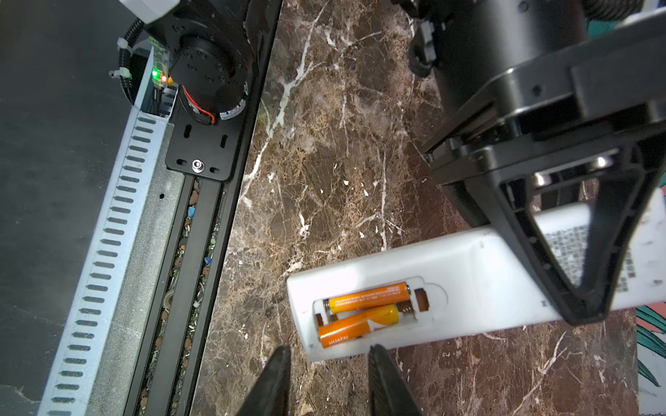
<question>Is the spot at (538, 312) located more distant from the camera compared to the spot at (33, 17)? Reply YES or NO.</question>
<answer>NO.</answer>
<question>Tell me which of the spot at (492, 301) and the spot at (135, 171) is more distant from the lens.</question>
<answer>spot at (135, 171)</answer>
<question>What's the distance to the spot at (156, 178) from the camera position, in inches? Just the number.</question>
<answer>10.9</answer>
<question>How far apart, point to point, are the spot at (156, 178) and the spot at (135, 171), in inches? Just the number.</question>
<answer>0.9</answer>
<question>From this vantage point, how far off is the spot at (269, 190), in inches? Just the number.</question>
<answer>12.2</answer>
<question>How far from the camera would you say the spot at (228, 249) is, in inches? Just the number.</question>
<answer>11.3</answer>
